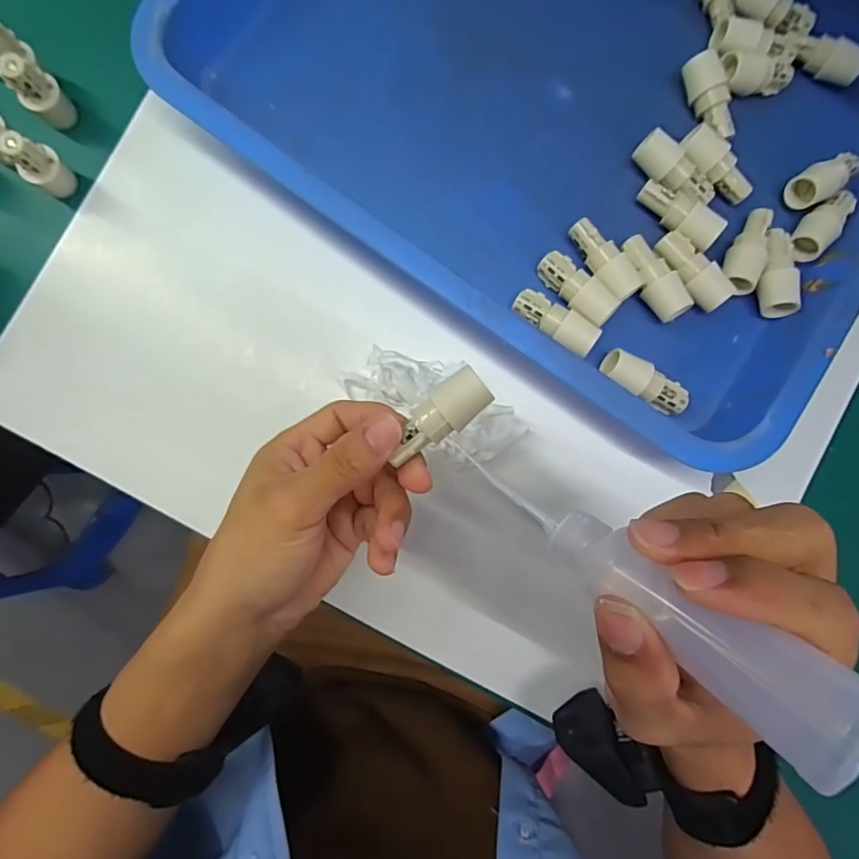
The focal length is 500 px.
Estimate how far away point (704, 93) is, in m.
0.31
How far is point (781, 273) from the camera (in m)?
0.30
